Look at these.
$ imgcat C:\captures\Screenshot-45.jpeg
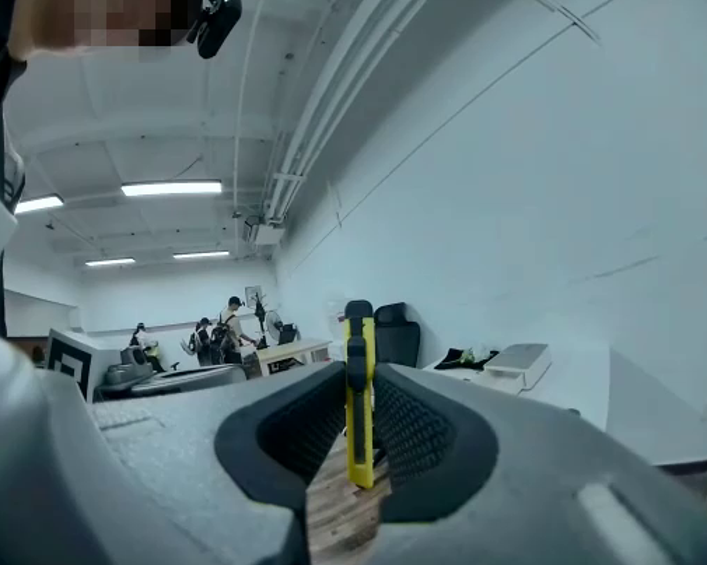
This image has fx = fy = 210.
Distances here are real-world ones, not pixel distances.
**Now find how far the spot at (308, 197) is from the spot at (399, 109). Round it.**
2.2 metres

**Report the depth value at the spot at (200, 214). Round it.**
3.9 metres

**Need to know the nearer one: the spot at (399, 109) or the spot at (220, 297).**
The spot at (399, 109)

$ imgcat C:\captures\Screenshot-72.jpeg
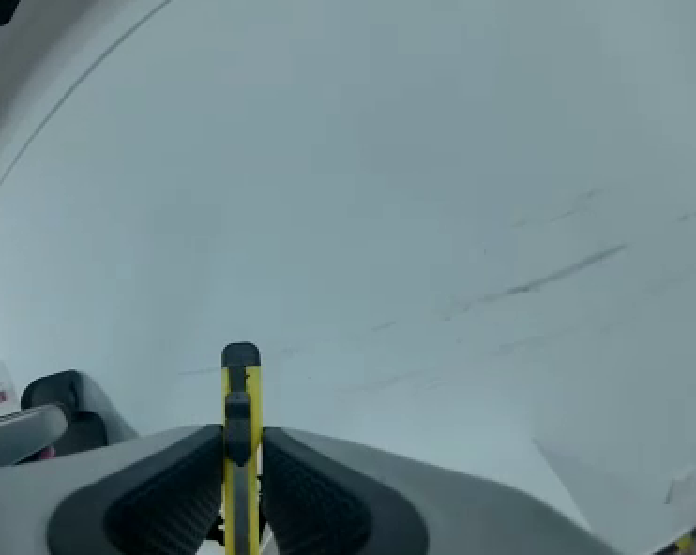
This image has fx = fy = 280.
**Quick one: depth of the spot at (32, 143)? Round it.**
0.6 metres

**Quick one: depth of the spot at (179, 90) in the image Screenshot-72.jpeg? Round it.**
0.6 metres

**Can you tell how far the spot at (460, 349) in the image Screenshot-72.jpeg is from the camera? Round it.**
0.5 metres

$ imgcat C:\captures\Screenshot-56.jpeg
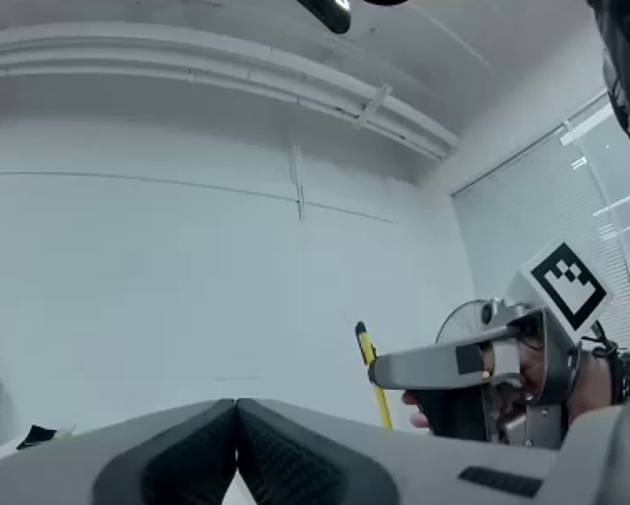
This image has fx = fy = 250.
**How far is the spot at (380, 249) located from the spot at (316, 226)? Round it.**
0.5 metres

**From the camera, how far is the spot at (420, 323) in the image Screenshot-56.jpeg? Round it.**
1.8 metres

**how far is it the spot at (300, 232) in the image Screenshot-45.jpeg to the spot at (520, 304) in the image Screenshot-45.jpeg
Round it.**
3.7 metres

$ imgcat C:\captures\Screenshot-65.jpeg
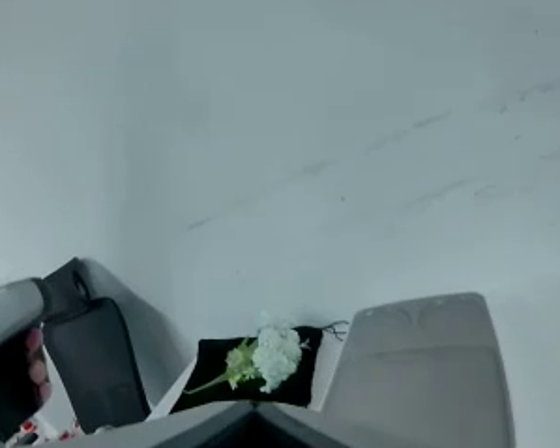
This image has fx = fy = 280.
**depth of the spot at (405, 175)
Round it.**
0.4 metres

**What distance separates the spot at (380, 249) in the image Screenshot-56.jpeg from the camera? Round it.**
1.9 metres

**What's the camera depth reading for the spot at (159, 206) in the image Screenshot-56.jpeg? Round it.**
1.2 metres

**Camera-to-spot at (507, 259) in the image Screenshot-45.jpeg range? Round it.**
0.9 metres

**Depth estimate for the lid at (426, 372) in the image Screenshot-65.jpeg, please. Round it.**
0.3 metres

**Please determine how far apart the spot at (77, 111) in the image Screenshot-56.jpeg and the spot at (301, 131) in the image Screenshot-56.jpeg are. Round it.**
1.7 metres

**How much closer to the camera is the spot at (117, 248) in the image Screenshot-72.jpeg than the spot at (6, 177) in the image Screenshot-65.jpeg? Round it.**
0.2 metres

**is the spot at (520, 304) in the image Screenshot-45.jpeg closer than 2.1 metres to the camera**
Yep

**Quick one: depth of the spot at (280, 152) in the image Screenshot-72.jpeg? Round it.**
0.6 metres

